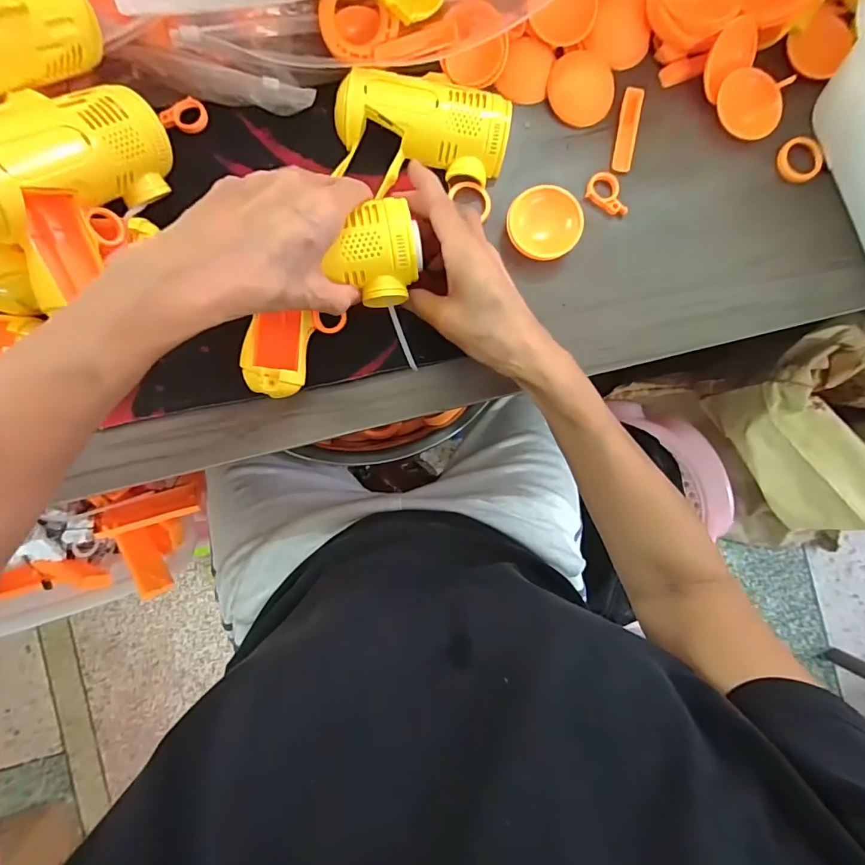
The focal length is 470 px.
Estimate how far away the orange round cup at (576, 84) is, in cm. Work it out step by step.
Edge pixels: (580, 49), (580, 129)
True span ~ 6.3 cm
Span in pixels = 129 - 49 = 80 px
Depth = focal length * true span / span in pixels = 470 * 6.3 / 80 = 37.0 cm
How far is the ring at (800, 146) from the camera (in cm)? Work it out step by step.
Edge pixels: (775, 159), (824, 159)
True span ~ 4.1 cm
Span in pixels = 824 - 775 = 49 px
Depth = focal length * true span / span in pixels = 470 * 4.1 / 49 = 39.3 cm
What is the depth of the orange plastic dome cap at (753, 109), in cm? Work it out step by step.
Edge pixels: (749, 67), (749, 142)
True span ~ 6.0 cm
Span in pixels = 142 - 67 = 75 px
Depth = focal length * true span / span in pixels = 470 * 6.0 / 75 = 37.6 cm
